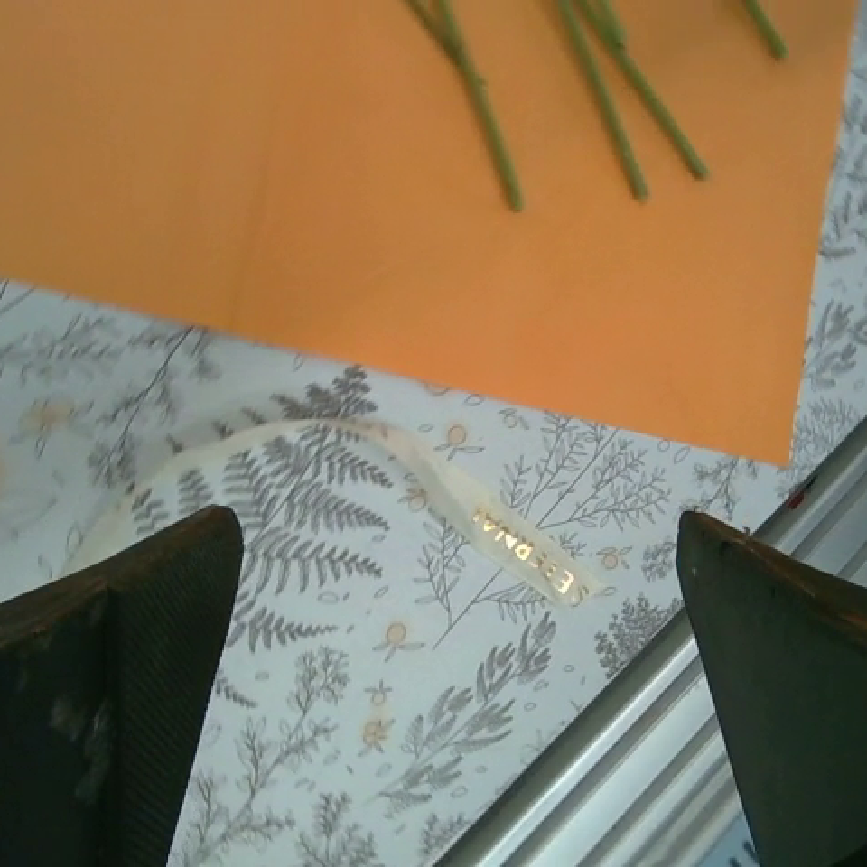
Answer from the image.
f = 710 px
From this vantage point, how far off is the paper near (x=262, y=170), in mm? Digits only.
287
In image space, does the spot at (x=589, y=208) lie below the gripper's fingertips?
no
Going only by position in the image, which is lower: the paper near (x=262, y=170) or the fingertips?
the fingertips
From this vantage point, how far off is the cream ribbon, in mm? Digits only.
313
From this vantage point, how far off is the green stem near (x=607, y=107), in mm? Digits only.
334
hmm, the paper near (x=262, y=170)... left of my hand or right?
left
